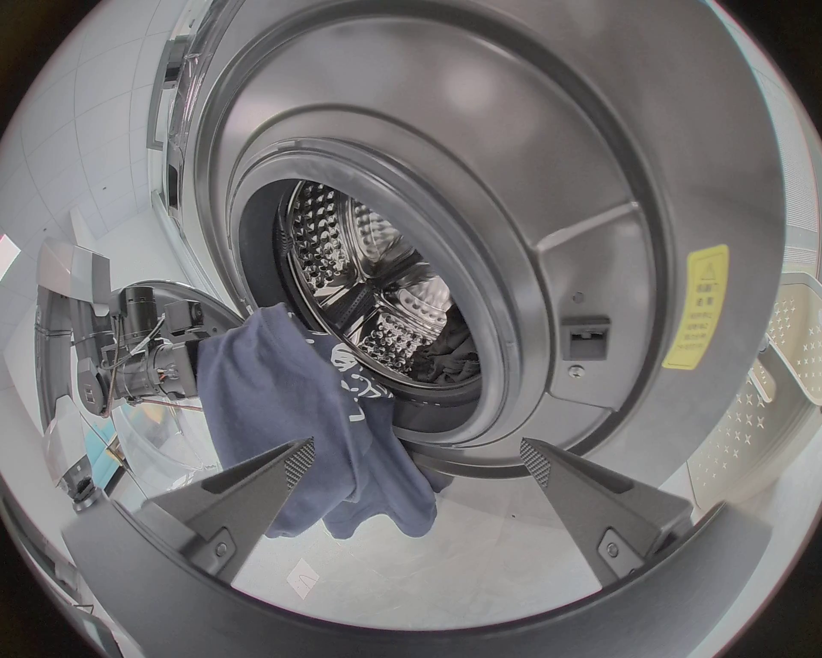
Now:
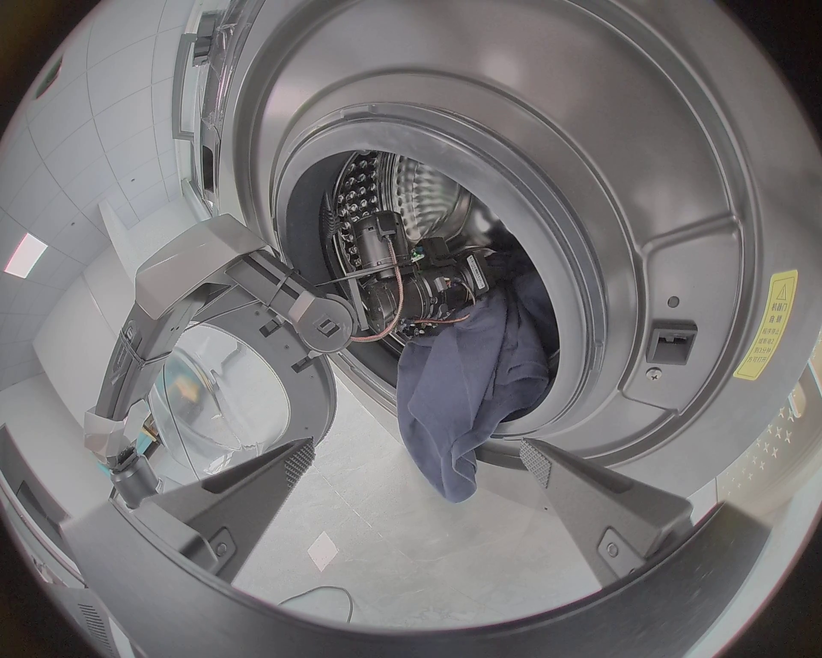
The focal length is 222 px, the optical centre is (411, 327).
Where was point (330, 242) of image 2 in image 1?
[285, 260]
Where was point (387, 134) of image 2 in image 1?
[309, 165]
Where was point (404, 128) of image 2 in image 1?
[322, 159]
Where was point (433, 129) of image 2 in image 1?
[343, 159]
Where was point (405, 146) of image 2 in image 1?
[323, 175]
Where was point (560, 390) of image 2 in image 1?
[488, 394]
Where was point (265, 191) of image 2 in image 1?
[222, 210]
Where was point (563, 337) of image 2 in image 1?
[477, 341]
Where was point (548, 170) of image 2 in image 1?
[436, 186]
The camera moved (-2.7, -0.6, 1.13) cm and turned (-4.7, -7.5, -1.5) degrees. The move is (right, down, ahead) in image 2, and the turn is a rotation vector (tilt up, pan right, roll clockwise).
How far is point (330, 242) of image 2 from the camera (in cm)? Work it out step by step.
In image 1: (285, 260)
Lens distortion: too large to triangulate
Estimated depth ≈ 27.9 cm
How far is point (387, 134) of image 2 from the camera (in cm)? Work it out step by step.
In image 1: (309, 165)
Lens distortion: too large to triangulate
Estimated depth ≈ 7.9 cm
